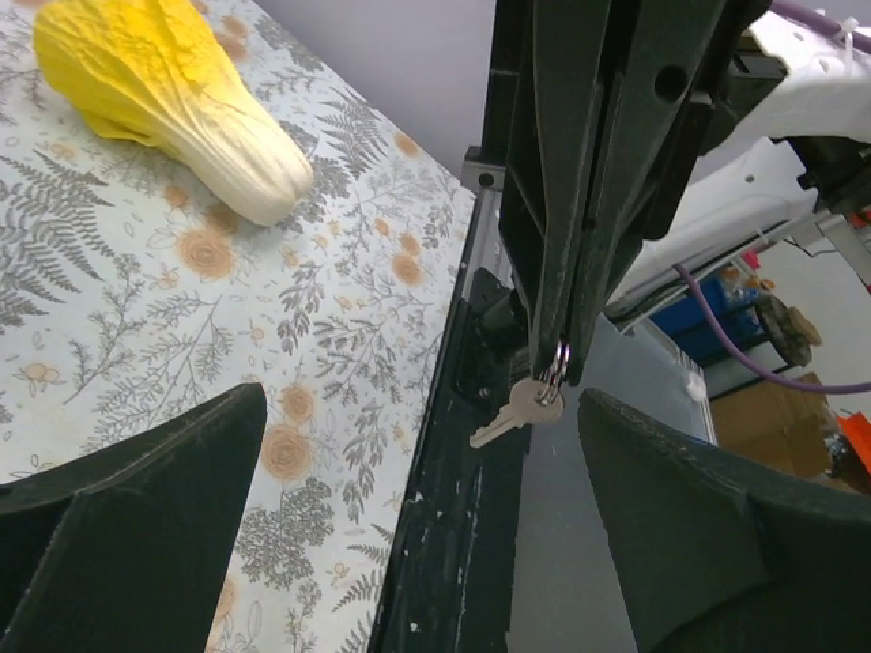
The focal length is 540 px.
Checking: how far is the key seen at (524, 411) from my camera right now, in centimetres? No need to be exact. Number only.
15

Does reaching the key seen at (524, 411) mean moving the hand left or right?
right

